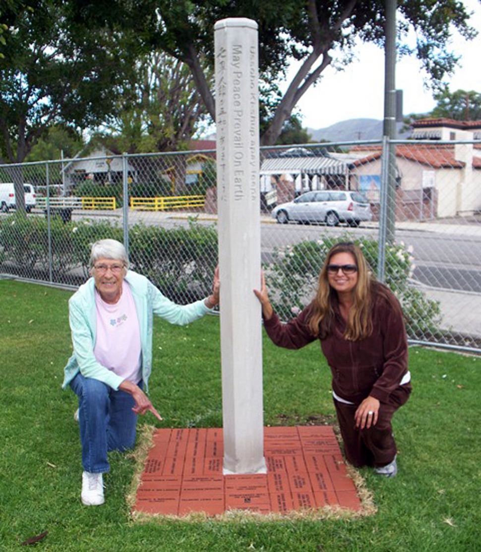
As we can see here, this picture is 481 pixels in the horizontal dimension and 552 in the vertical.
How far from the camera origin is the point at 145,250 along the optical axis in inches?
318

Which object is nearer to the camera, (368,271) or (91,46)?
(368,271)

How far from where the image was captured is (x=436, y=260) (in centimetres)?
810

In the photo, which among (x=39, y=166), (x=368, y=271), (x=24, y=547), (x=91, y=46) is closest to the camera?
(x=24, y=547)

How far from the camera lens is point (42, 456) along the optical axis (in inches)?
149

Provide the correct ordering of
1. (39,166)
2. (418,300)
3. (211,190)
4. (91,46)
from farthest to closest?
(91,46) > (39,166) > (211,190) > (418,300)

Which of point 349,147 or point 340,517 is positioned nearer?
point 340,517

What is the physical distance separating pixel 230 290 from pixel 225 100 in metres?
0.99

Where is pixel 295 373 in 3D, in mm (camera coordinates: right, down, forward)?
(458, 816, 5289)

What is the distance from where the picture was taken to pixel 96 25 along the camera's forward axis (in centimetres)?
898

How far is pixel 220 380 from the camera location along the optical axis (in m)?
5.22

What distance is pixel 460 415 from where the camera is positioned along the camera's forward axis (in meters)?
4.42

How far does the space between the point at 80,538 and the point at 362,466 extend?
1597 millimetres

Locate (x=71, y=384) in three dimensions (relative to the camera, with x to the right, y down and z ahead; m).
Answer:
(-0.95, 0.60, 3.54)

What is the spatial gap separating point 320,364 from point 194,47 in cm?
565

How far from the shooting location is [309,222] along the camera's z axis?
6520 millimetres

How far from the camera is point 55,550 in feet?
9.34

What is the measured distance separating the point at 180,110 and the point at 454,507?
105ft

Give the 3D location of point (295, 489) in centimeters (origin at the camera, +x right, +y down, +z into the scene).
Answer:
(29, 115, 340)

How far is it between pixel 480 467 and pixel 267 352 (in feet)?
8.39

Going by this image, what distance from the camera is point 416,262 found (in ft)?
26.8

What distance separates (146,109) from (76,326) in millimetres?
29512

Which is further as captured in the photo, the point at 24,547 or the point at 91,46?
the point at 91,46
